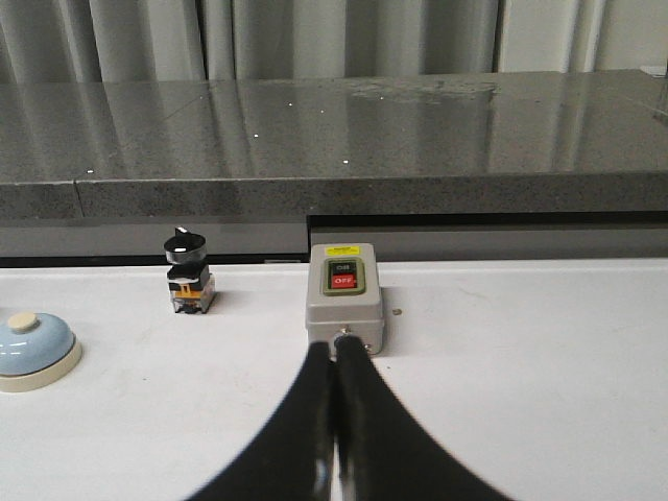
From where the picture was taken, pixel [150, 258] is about 54.8 cm away.
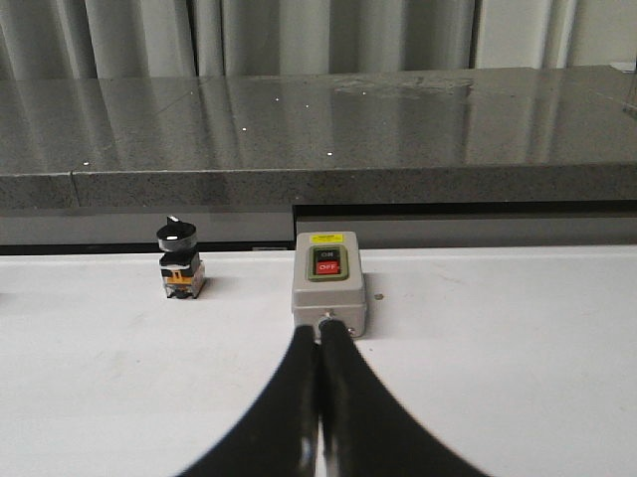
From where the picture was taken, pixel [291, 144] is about 57.1 cm away.
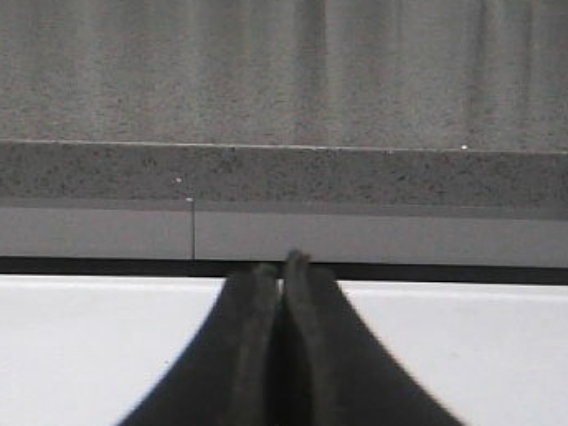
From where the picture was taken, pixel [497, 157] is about 51.0 cm away.
